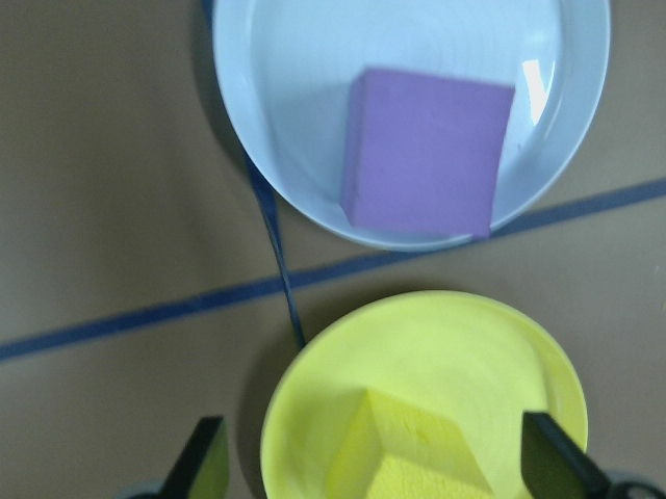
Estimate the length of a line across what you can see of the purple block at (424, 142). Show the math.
Physical size: about 5.9 cm
Edges: (412, 232), (434, 77)
Apparent size = sqrt((434 - 412)^2 + (232 - 77)^2) = 157 px
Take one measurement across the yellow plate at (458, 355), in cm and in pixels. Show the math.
Physical size: about 17.5 cm
Edges: (274, 395), (583, 395)
Apparent size = 583 - 274 = 309 px
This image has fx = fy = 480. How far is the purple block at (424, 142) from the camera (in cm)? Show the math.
Distance from the camera = focal length * physical size / apparent size = 480 * 5.9 / 157 = 18.0 cm
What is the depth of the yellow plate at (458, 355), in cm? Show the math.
Distance from the camera = focal length * physical size / apparent size = 480 * 17.5 / 309 = 27.2 cm
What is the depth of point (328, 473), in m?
0.281
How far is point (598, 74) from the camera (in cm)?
24.4
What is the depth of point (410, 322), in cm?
27.2
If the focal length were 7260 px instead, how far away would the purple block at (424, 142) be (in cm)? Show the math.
Distance from the camera = focal length * physical size / apparent size = 7260 * 5.9 / 157 = 272.8 cm
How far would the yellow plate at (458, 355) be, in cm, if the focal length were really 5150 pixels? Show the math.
Distance from the camera = focal length * physical size / apparent size = 5150 * 17.5 / 309 = 291.7 cm
